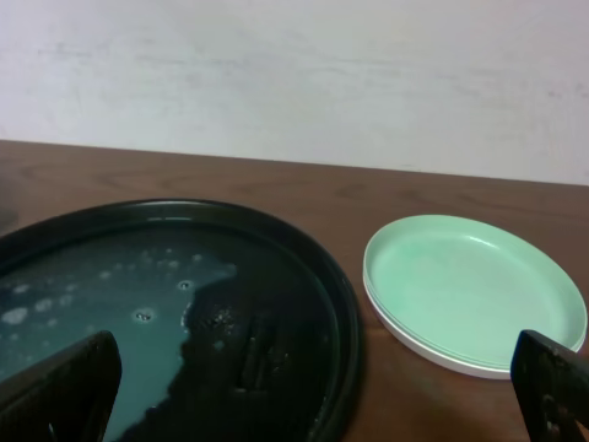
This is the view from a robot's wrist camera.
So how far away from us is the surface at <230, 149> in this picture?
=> 61.9 centimetres
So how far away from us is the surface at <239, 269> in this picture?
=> 37.9 centimetres
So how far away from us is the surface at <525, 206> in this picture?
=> 51.5 centimetres
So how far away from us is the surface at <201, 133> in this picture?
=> 61.1 centimetres
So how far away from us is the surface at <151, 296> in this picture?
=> 34.7 centimetres
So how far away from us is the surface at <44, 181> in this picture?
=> 54.2 centimetres
